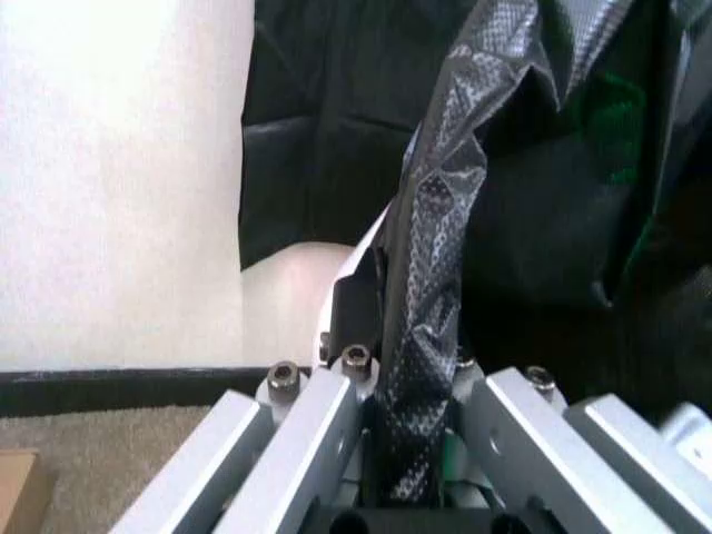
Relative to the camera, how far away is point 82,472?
1.339ft

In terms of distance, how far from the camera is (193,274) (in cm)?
41.4

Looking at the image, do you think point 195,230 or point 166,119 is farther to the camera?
point 195,230

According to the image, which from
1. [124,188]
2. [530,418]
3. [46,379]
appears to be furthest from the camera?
[46,379]

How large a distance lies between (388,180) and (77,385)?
0.42 metres

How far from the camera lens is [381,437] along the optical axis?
86 millimetres

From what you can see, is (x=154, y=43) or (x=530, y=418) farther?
(x=154, y=43)

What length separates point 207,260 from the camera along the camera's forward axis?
411 mm

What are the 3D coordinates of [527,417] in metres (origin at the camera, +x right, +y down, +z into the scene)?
(0.035, 0.022, 0.071)

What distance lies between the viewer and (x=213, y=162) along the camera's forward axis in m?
0.36

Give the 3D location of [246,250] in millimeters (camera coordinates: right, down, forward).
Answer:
(-107, -14, 361)

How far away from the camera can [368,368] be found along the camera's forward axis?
94 millimetres

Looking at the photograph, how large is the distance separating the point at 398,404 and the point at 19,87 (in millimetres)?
385

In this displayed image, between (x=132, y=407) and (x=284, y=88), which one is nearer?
(x=284, y=88)

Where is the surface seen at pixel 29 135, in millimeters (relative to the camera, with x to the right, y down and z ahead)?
(-285, -89, 314)

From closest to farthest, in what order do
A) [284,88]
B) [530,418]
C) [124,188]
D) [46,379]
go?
[530,418]
[284,88]
[124,188]
[46,379]

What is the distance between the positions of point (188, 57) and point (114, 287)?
0.21m

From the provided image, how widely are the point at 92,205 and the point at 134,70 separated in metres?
0.11

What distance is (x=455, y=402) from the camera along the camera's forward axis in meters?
0.09

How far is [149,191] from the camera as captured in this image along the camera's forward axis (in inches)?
14.22

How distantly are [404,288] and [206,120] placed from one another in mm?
321

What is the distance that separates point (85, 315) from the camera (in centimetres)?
40.2

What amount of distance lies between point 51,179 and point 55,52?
0.09 meters
